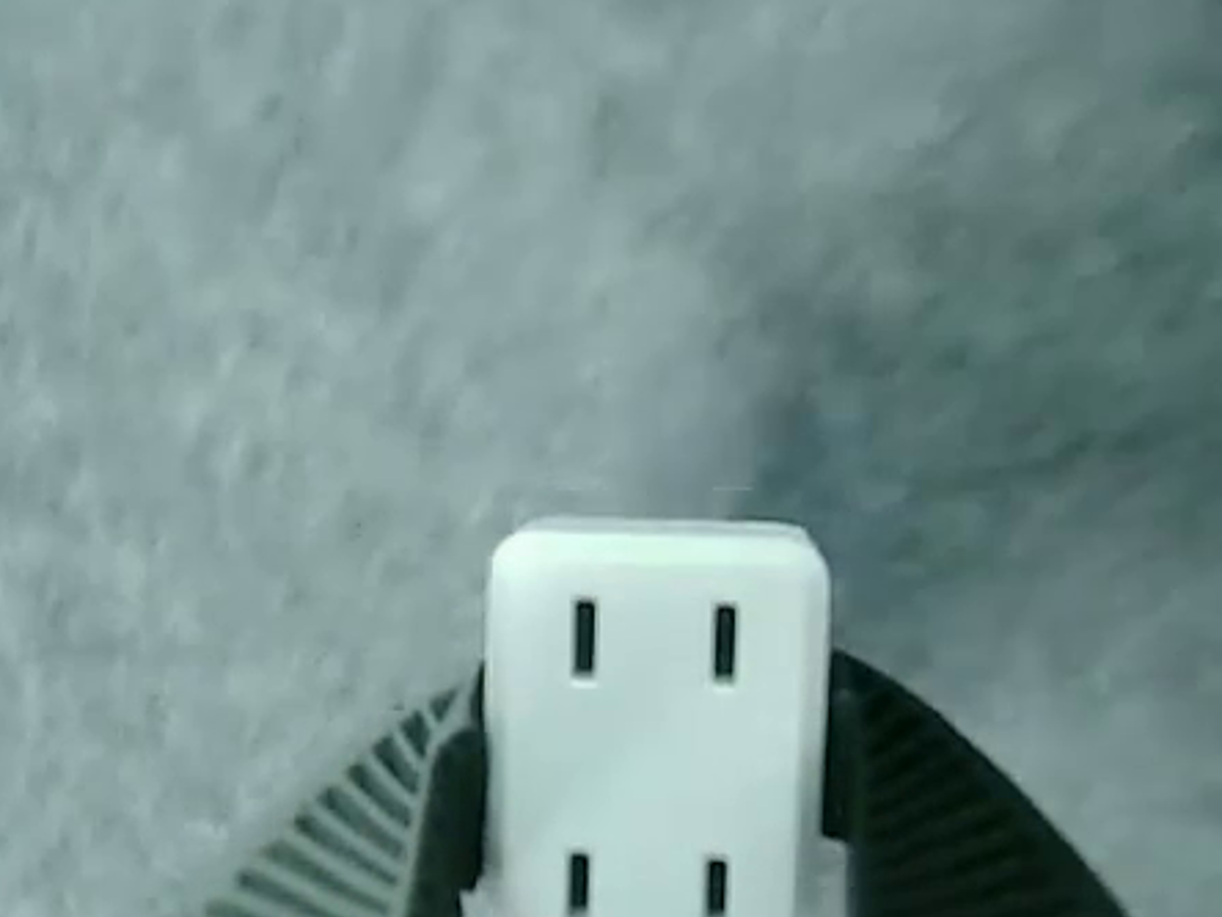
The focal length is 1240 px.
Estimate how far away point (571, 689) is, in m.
0.112
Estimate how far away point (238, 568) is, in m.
0.182
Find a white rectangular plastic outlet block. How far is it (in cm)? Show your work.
Position in the image: (653, 648)
Endpoints: (492, 823), (819, 831)
Apparent span = sqrt((819 - 492)**2 + (831 - 823)**2) = 327 px
Real span ~ 3.0 cm
Depth = focal length * real span / apparent span = 1240 * 3.0 / 327 = 11.4 cm
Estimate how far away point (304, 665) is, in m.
0.184
